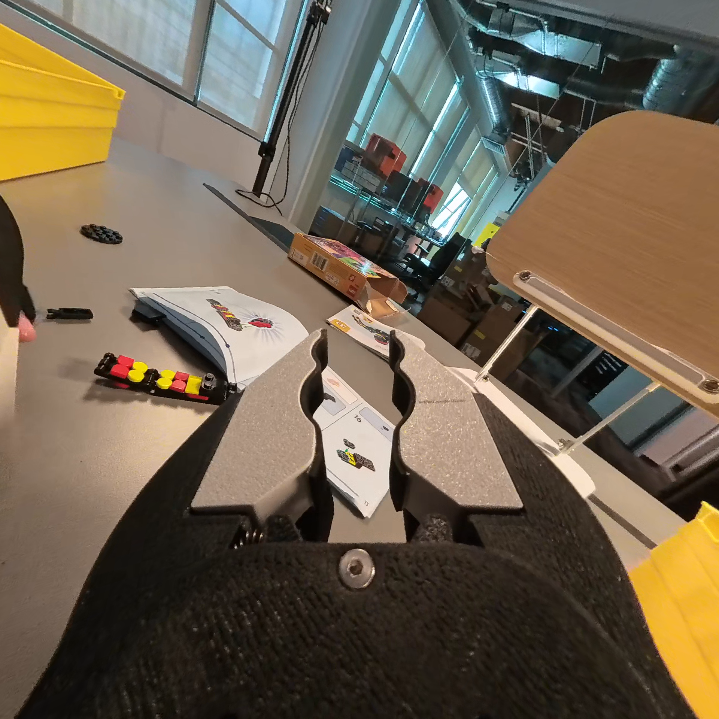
When pixel x=399, y=64 and pixel x=654, y=64 are compared by distance to the camera, the closer is pixel x=654, y=64.
The estimated distance from pixel x=654, y=64 to pixel x=464, y=244 is 2.07 meters.
A straight line from pixel x=432, y=311 to pixel x=350, y=180 would be 2.05 meters long.
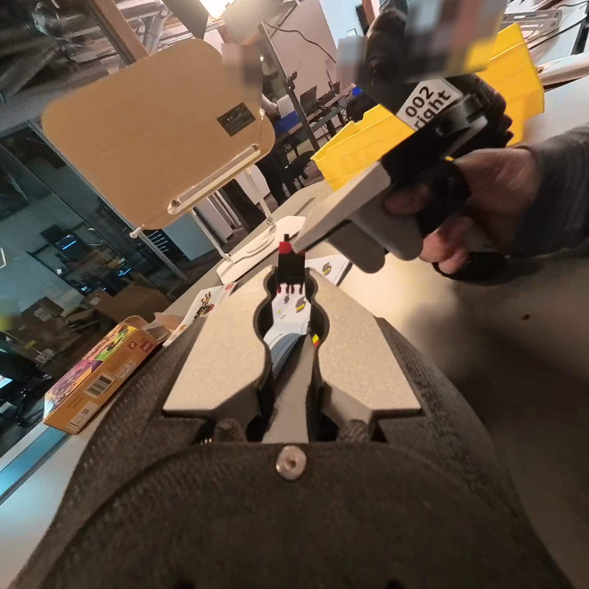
When pixel x=358, y=315 and pixel x=361, y=544 are compared by distance to the camera, the closer is pixel x=361, y=544.
The estimated distance from pixel x=586, y=395 to pixel x=299, y=59 is 6.52 meters.
A straight line from pixel x=358, y=315 to pixel x=395, y=179 would be 0.08 meters long.
